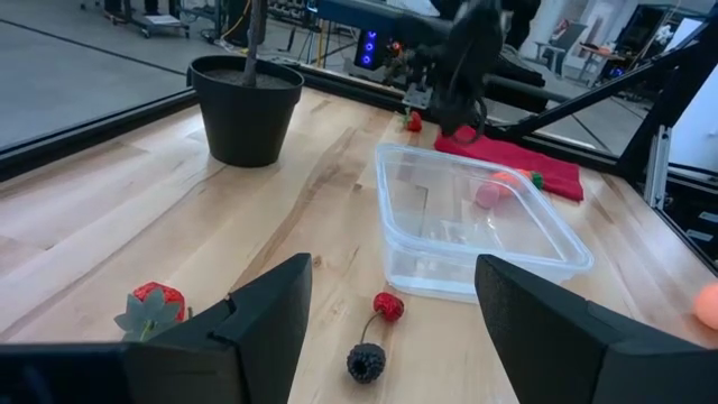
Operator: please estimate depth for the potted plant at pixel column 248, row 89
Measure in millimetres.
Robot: 353 millimetres
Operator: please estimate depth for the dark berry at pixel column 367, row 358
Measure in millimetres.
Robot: 227 millimetres
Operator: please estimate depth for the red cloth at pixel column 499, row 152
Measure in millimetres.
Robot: 644 millimetres
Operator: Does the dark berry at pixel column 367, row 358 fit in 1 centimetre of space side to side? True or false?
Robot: false
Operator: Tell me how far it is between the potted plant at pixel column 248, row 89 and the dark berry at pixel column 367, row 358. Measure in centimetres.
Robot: 27.0 centimetres
